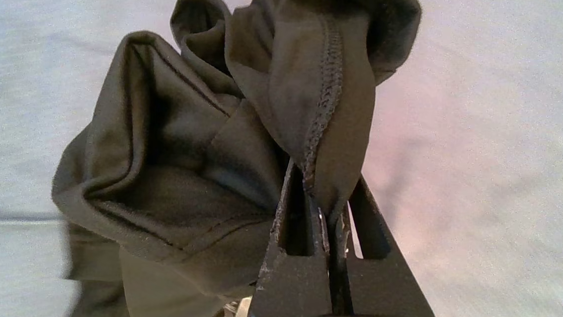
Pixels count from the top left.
Measured from the camera, the surface at (454, 223) is 38.0 centimetres away.
The range from the camera to the surface at (260, 207) is 14.8 centimetres.
Along the camera's viewing axis, the surface at (499, 269) is 38.6 centimetres out.
